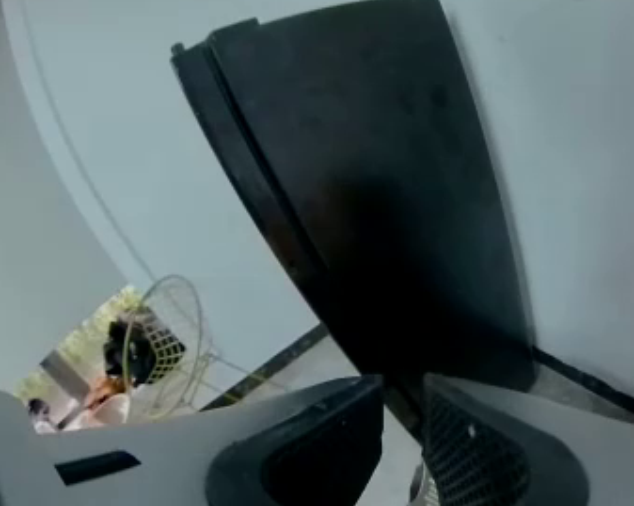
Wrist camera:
Let me know the depth of the point at (172, 296). Answer in inches.

49.1 inches

In terms of depth, which comes first from the camera: the point at (612, 288) or the point at (236, 360)?

The point at (612, 288)

In this picture, how far from the camera is the point at (219, 215) (inches)?

47.2 inches

Distance of the point at (412, 53) from the lens (inches)?

13.3 inches

